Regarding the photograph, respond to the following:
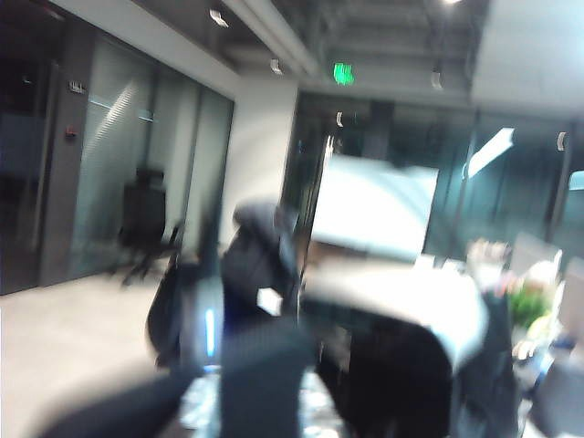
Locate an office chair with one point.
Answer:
(144, 214)

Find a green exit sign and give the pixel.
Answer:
(344,74)

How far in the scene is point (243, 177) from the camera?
9.917 feet

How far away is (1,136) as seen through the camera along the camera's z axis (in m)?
2.04
